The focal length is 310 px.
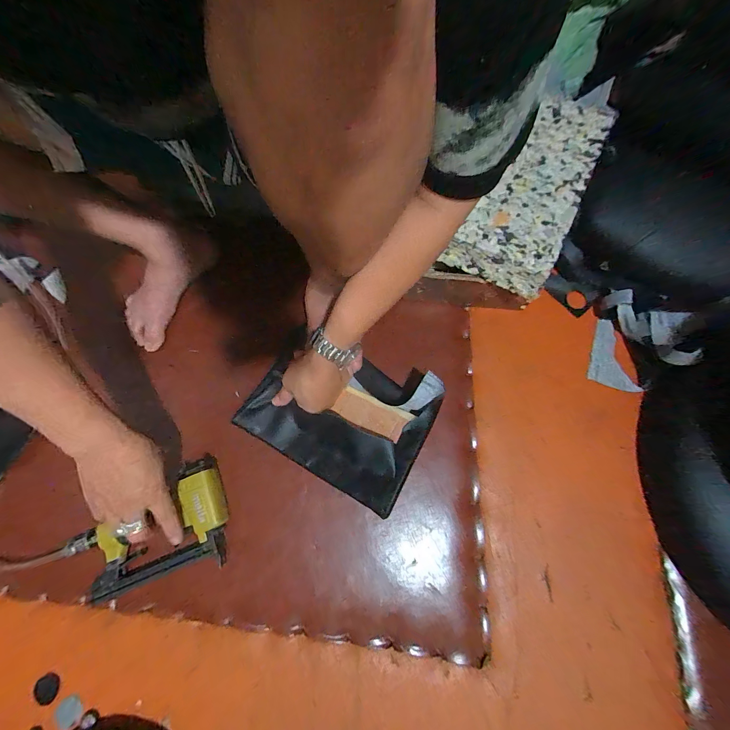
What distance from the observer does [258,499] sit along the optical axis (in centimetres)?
47.7

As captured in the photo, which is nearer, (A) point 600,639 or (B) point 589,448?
(A) point 600,639

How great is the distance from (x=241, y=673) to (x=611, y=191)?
3.091 ft

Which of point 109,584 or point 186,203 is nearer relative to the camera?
point 109,584

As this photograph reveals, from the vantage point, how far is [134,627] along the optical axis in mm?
431

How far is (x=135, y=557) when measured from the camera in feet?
1.441

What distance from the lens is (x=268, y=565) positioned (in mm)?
452

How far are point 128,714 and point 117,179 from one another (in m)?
0.757

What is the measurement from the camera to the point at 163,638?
42.4 centimetres

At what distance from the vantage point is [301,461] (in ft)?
1.527

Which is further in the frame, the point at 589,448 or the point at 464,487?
the point at 589,448

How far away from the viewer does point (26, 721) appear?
1.279 feet

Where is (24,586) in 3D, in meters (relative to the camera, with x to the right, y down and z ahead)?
(-0.488, 0.316, 0.442)

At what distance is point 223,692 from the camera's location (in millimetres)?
395

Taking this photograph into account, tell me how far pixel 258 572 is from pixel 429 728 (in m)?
0.287

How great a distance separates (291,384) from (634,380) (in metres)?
0.548

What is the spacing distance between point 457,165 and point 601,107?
1.684ft

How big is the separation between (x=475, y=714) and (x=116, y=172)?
0.934m

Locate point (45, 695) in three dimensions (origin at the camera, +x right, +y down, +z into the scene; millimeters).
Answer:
(-410, 424, 396)

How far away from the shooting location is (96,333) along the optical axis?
63.0 centimetres

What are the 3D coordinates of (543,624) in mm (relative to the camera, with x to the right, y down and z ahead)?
(238, 345, 412)
